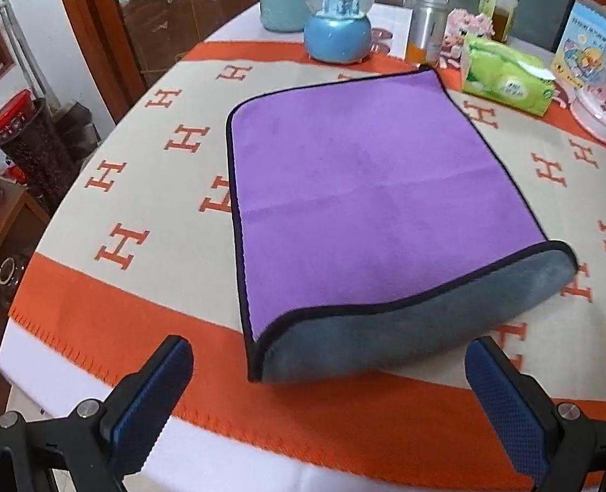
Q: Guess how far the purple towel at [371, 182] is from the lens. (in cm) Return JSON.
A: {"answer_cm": 30.4}
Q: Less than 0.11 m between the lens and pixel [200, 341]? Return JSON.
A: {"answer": false}
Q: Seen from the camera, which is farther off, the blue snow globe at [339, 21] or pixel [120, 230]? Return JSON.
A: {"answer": "blue snow globe at [339, 21]"}
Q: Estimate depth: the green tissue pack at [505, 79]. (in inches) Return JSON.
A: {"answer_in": 13.5}
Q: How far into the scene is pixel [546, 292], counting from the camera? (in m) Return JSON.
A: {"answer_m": 0.228}
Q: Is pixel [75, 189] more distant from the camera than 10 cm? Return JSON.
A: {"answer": true}
